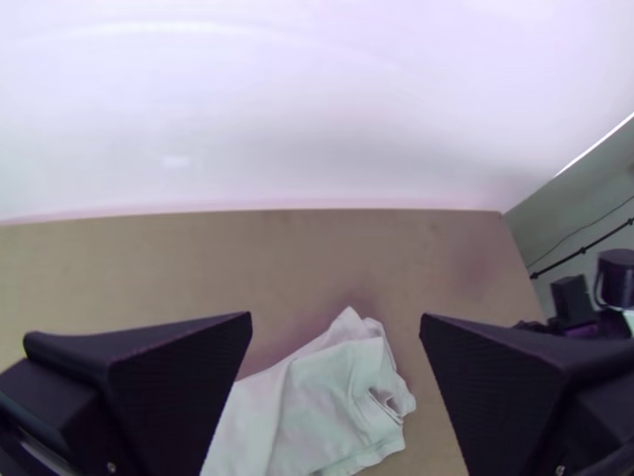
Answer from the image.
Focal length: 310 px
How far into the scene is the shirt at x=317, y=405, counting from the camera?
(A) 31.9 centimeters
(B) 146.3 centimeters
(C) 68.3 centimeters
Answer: A
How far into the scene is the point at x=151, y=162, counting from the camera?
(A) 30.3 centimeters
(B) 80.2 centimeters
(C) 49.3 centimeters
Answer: A
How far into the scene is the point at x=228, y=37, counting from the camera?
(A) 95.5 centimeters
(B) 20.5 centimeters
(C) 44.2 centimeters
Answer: B
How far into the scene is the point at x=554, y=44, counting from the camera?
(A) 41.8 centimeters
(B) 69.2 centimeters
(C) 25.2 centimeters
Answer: C
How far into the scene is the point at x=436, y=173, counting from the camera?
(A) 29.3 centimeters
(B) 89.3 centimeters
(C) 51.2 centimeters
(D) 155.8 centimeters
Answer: C
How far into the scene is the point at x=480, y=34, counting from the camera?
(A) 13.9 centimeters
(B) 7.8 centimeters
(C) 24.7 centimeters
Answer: C
